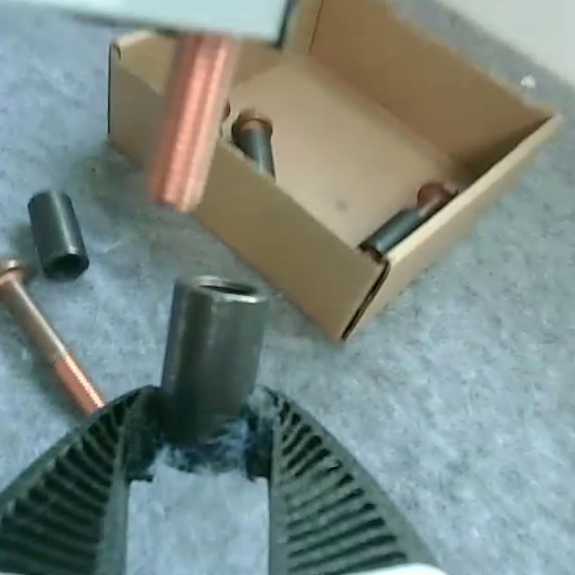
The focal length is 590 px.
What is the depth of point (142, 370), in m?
0.22
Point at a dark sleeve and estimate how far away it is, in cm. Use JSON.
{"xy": [217, 346], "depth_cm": 10.1}
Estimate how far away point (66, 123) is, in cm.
28.6
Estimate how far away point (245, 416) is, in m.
0.11
